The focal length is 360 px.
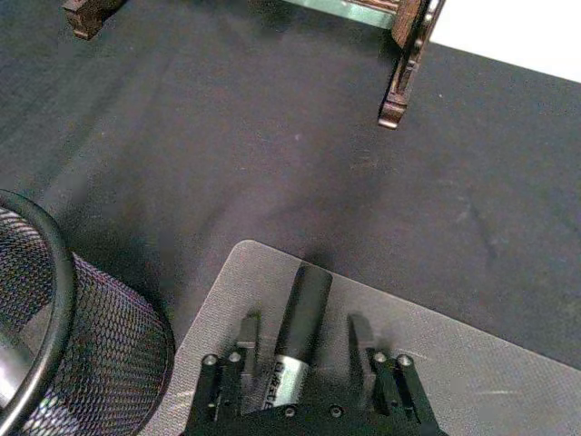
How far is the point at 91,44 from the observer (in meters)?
0.282

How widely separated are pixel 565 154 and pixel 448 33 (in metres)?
0.124

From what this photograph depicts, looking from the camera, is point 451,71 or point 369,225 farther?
point 451,71

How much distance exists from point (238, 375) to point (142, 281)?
0.306 feet

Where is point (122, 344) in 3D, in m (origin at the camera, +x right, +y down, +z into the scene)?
(-0.062, 0.047, 0.132)

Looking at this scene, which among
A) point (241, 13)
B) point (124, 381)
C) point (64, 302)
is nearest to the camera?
point (64, 302)

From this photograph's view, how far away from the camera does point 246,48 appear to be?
11.04 inches

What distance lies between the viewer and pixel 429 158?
0.235 m

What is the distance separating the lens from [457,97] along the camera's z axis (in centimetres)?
25.9

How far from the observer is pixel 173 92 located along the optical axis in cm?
26.0

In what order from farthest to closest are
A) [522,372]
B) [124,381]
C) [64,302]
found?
[522,372] → [124,381] → [64,302]

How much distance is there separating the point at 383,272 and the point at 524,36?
0.681 feet

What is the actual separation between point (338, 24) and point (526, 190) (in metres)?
0.193

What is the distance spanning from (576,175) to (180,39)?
30.2cm

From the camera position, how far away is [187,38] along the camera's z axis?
28.5 cm

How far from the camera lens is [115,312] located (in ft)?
0.432

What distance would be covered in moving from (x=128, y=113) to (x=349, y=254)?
18.0cm

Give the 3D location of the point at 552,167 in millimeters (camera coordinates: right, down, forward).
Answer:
(174, -33, 233)

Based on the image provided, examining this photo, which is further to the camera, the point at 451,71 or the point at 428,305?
the point at 451,71

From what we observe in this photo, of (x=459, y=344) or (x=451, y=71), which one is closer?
(x=459, y=344)

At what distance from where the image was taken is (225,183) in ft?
0.737

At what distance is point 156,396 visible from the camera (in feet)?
0.534

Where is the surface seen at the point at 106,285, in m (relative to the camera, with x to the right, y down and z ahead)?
(-0.068, 0.025, 0.133)
